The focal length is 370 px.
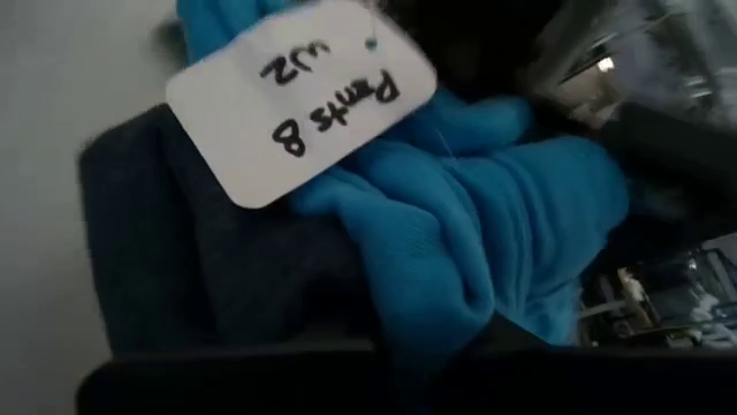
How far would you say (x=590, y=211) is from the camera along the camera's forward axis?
10.3 centimetres

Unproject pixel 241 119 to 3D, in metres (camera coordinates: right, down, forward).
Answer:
(-0.030, -0.021, 0.085)

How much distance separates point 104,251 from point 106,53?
0.22 meters

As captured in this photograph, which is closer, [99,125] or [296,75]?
[296,75]

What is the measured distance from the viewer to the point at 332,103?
0.09 m

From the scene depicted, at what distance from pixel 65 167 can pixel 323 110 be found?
193 mm

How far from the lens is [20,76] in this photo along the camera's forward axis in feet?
0.68

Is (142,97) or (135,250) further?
(142,97)

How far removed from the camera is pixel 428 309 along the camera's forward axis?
69 millimetres

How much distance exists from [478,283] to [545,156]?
5.2 cm

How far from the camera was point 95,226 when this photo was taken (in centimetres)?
10.4

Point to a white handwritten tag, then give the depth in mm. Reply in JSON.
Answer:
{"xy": [302, 97], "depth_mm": 88}

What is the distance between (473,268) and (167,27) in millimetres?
351

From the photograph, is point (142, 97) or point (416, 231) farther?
point (142, 97)

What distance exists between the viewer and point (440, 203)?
0.08 m

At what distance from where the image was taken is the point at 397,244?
7.4 cm

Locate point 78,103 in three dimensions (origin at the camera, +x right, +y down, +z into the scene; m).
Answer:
(-0.178, -0.066, 0.224)

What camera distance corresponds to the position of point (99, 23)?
262 mm
